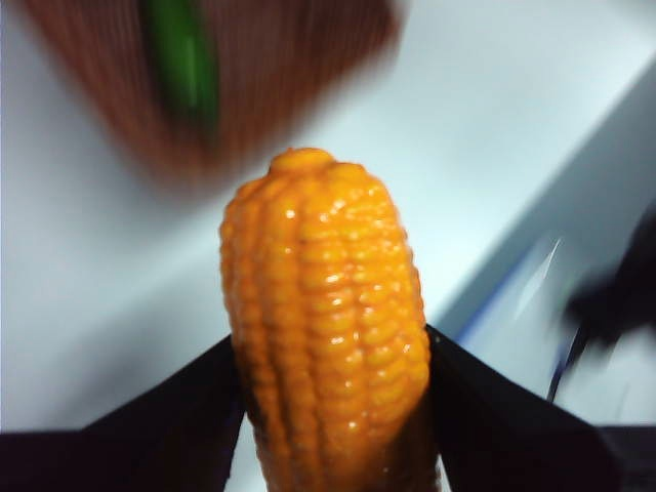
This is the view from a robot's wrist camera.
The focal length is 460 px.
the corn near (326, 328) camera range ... 0.092 meters
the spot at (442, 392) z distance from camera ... 0.109 meters
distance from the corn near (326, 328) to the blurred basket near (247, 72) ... 0.335 meters
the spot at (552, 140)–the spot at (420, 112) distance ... 0.163 meters
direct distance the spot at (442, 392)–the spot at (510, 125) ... 0.461 meters
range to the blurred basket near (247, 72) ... 0.378 meters
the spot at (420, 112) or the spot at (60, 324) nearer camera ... the spot at (60, 324)
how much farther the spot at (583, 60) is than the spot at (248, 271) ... 0.489 meters
